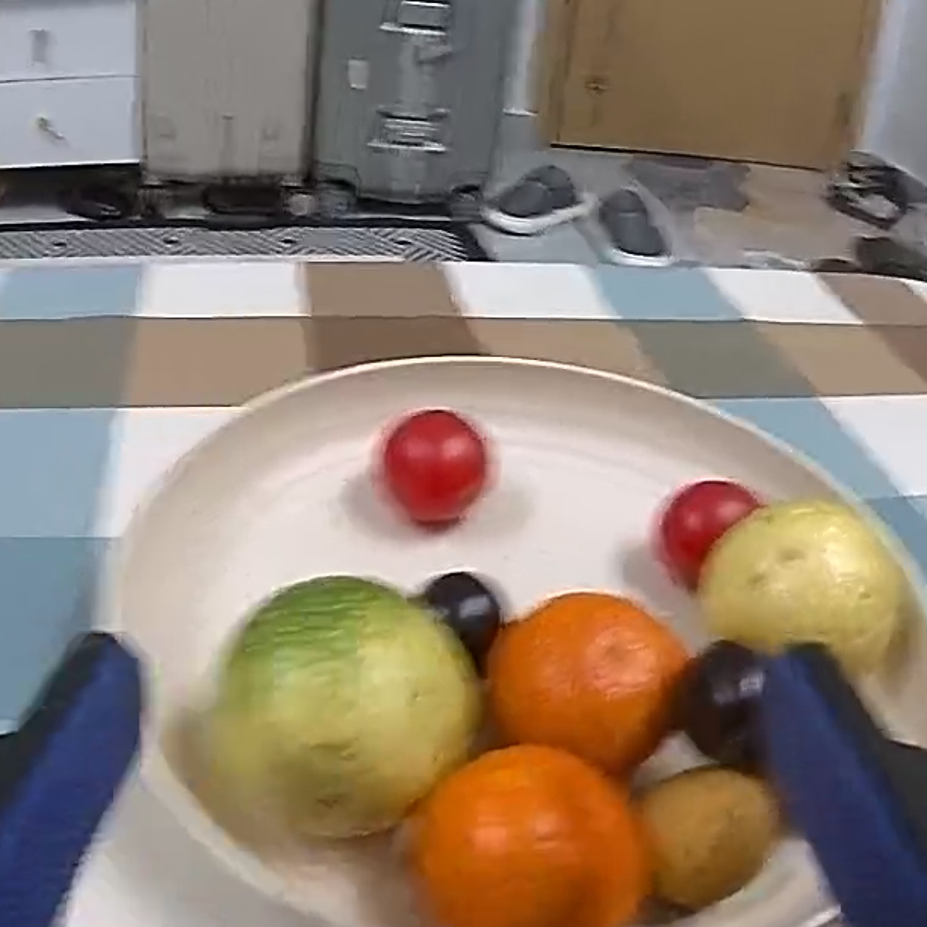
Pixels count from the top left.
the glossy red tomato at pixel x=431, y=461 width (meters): 0.032
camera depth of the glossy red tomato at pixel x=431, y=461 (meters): 0.264
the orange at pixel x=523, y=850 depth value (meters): 0.152
